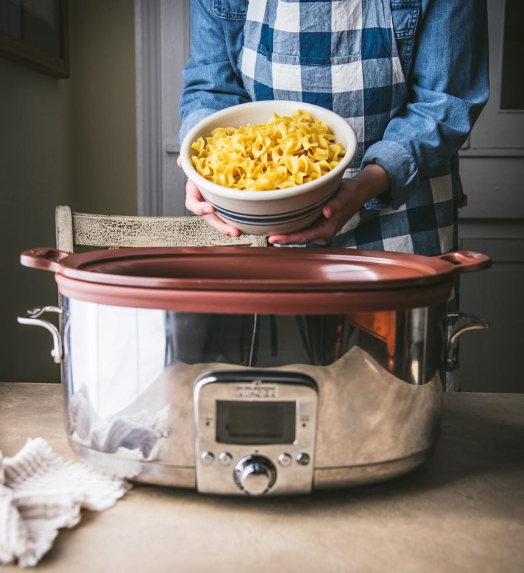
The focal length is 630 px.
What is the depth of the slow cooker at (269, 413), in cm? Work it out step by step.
Edges: (29, 316), (483, 327)
Actual size ≈ 38.2 cm
Apparent size = √((483 − 29)² + (327 − 316)²) = 454 px
Depth = focal length × actual size ÷ apparent size = 630 × 38.2 ÷ 454 = 53.0 cm
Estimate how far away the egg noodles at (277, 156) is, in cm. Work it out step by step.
Edges: (196, 171), (335, 136)
Actual size ≈ 18.2 cm
Apparent size = √((335 − 196)² + (171 − 136)²) = 143 px
Depth = focal length × actual size ÷ apparent size = 630 × 18.2 ÷ 143 = 80.2 cm
